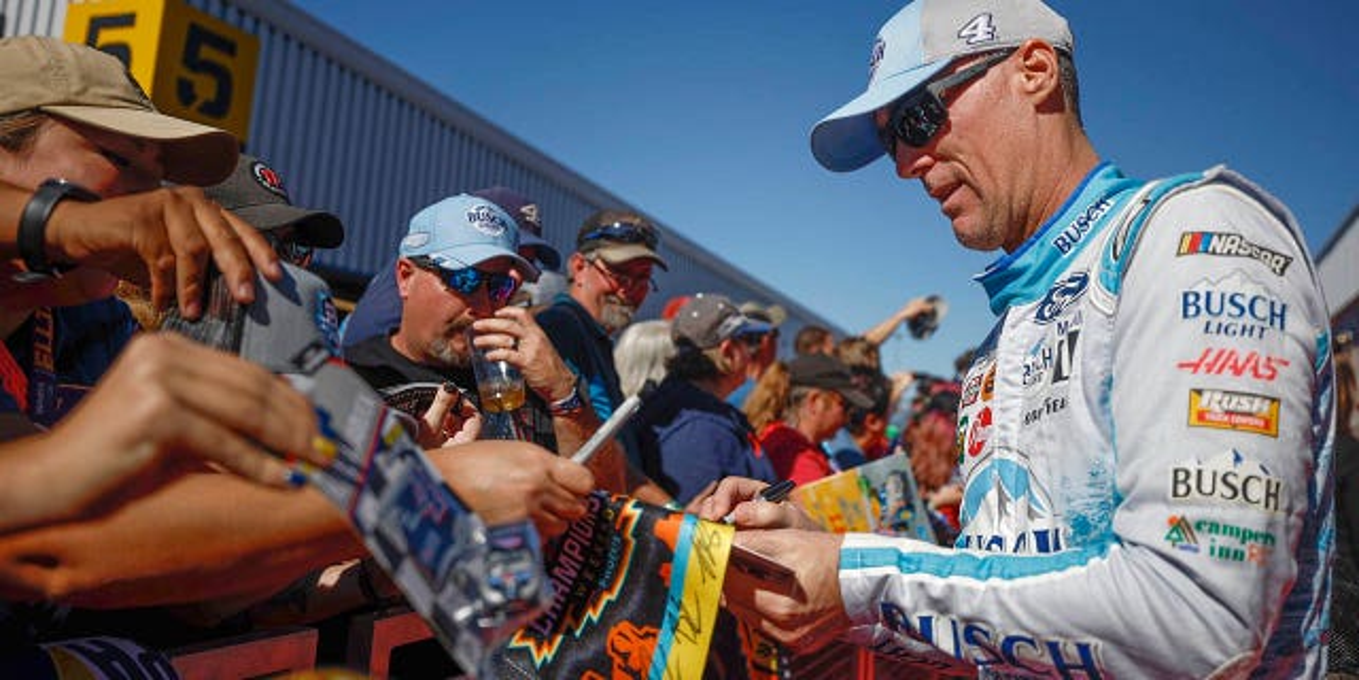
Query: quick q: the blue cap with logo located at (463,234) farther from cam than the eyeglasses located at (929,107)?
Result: yes
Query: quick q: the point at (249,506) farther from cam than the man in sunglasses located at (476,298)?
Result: no
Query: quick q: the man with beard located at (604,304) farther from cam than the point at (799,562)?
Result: yes
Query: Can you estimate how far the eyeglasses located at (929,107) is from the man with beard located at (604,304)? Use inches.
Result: 48.3
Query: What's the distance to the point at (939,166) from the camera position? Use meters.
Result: 1.137
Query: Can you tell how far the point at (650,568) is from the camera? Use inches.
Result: 38.7
